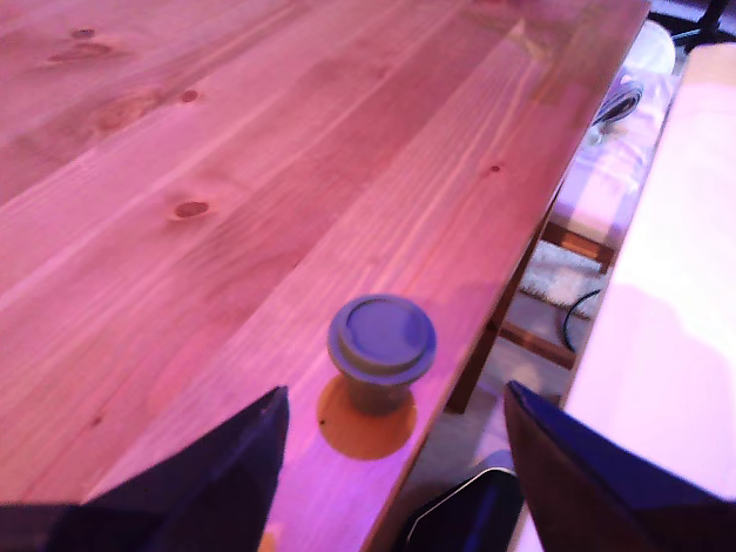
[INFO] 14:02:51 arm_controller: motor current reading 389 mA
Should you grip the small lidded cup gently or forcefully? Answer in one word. Gently
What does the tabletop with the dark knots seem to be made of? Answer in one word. Wood
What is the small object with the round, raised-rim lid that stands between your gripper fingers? It looks like a small cup with a lid.
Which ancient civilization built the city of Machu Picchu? The Inca
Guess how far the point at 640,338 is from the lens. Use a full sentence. The point at 640,338 has a depth from the camera of 22 cm.
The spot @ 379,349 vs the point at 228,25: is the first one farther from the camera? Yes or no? No.
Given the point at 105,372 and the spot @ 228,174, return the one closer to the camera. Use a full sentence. Of the two, the point at 105,372 and the spot @ 228,174, the one nearest the camera is the point at 105,372.
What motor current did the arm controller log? The arm controller logged a motor current of 389 mA.
